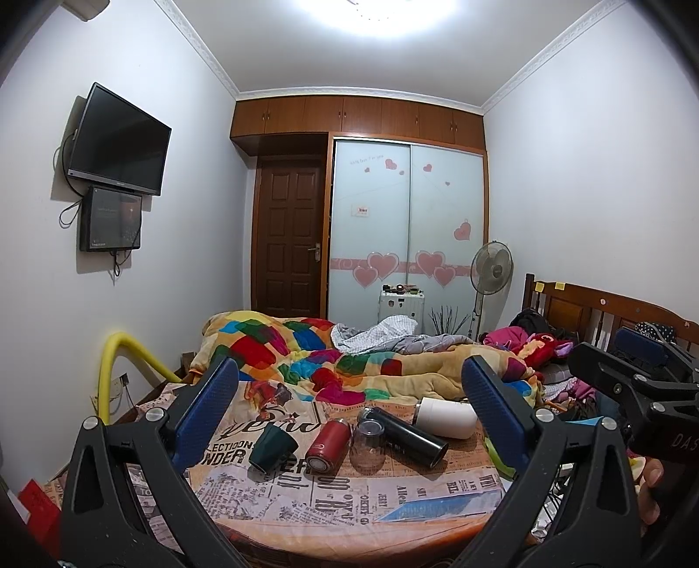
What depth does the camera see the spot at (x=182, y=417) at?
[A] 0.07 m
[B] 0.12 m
A
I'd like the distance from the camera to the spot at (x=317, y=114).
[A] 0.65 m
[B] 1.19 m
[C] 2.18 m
C
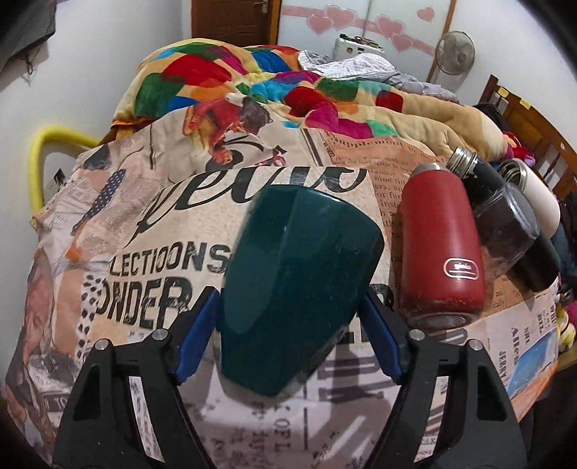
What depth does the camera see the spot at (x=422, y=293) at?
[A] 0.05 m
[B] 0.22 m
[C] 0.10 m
C
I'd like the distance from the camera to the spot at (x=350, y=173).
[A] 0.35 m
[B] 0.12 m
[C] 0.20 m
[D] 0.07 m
C
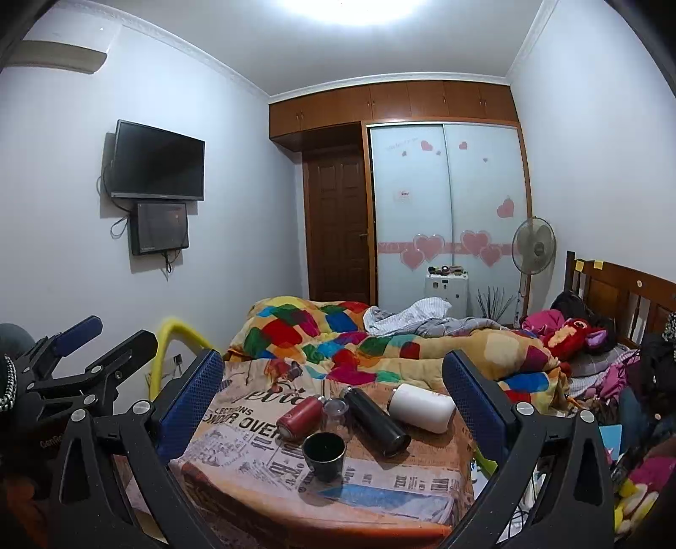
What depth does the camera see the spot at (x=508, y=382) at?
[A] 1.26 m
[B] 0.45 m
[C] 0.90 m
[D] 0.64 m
D
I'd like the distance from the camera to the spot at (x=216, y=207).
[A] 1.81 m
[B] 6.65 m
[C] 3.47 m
A
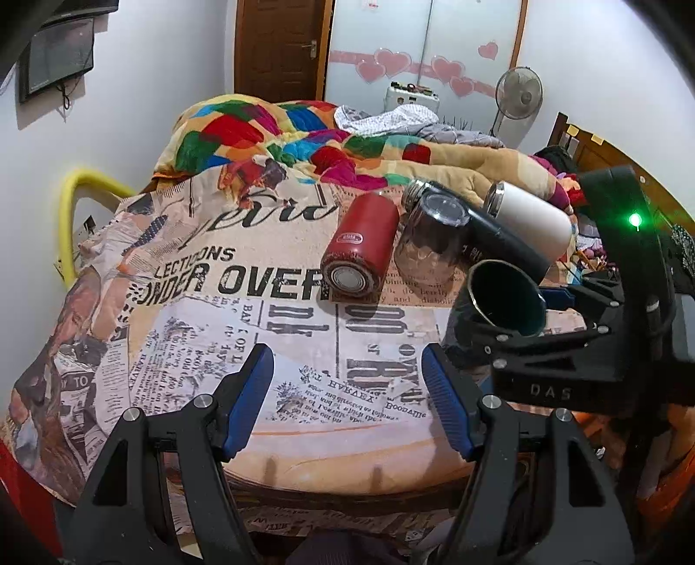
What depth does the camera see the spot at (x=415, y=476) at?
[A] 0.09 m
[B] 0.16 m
B
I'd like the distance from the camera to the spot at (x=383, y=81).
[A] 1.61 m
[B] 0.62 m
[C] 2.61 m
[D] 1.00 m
A
